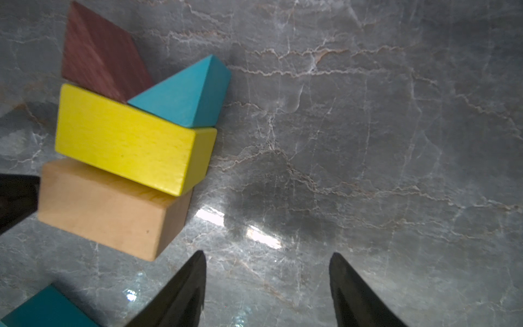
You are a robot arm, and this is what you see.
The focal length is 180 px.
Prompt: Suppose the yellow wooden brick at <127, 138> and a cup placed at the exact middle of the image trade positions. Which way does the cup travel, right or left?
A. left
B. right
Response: A.

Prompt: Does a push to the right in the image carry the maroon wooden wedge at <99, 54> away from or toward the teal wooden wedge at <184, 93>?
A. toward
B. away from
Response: A.

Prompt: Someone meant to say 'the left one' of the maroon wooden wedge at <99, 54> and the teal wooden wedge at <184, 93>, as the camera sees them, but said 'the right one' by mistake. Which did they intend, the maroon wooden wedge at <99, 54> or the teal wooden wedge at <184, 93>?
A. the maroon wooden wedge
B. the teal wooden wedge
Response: A.

